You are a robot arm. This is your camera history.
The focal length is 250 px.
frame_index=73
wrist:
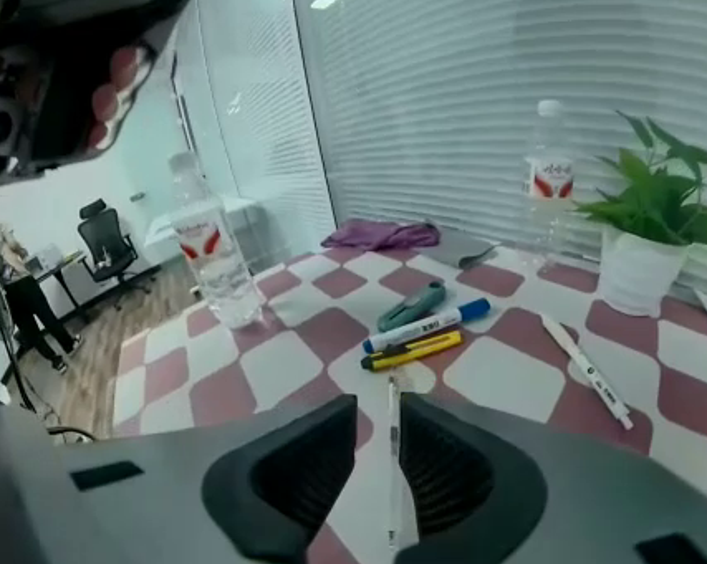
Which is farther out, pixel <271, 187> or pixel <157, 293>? Pixel <157, 293> is the farther one.
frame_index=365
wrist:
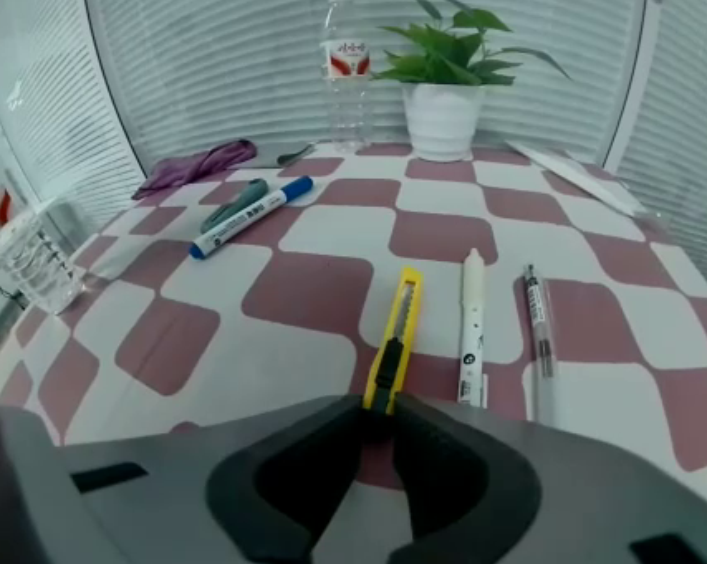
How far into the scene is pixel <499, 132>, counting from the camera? Roughly 35.2 centimeters.
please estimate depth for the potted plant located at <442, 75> I'd estimate 21.2 centimeters.
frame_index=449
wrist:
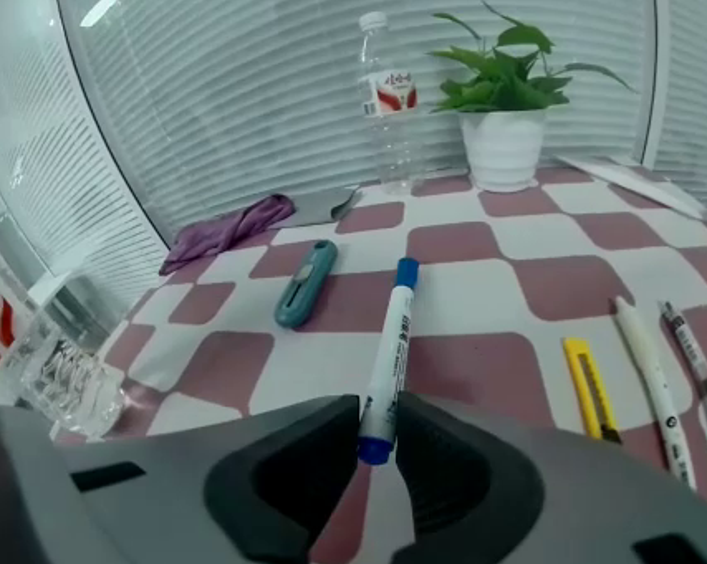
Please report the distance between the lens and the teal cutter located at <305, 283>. The teal cutter located at <305, 283> sits about 21.2 centimeters away.
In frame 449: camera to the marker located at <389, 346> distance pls Close to 12.7 centimeters.
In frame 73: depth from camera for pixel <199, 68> Maybe 128.8 centimeters.
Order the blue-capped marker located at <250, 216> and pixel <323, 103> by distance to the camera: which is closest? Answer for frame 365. The blue-capped marker located at <250, 216>, I think.
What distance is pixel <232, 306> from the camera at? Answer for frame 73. Roughly 31.1 centimeters from the viewpoint.
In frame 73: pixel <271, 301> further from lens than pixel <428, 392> Yes
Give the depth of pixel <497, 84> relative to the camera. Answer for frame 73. 29.8 centimeters from the camera.
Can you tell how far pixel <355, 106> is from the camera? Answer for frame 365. Maybe 30.4 centimeters.
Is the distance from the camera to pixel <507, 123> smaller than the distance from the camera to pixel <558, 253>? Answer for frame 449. No
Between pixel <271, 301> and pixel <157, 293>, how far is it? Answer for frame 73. The distance is about 268.3 centimeters.
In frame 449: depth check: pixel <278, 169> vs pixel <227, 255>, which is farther Probably pixel <278, 169>.
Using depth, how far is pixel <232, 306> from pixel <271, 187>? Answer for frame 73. Roughly 95.3 centimeters.
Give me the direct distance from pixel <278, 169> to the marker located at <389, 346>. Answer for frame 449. I'd say 43.1 centimeters.
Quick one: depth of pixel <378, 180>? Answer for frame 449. Depth: 39.4 centimeters.
